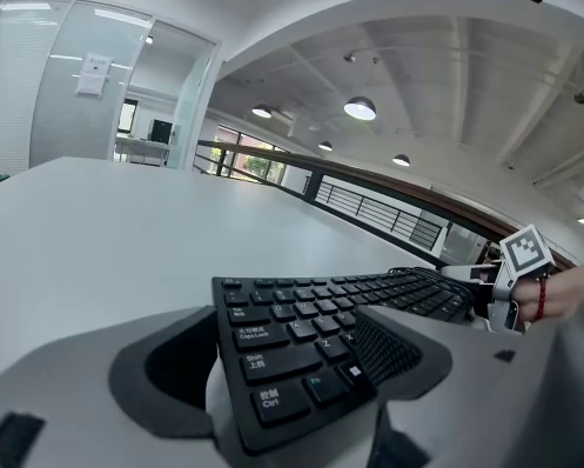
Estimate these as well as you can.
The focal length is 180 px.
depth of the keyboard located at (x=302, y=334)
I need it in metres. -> 0.10 m
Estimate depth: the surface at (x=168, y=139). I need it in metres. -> 2.87 m
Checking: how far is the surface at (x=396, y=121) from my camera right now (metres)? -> 4.03 m
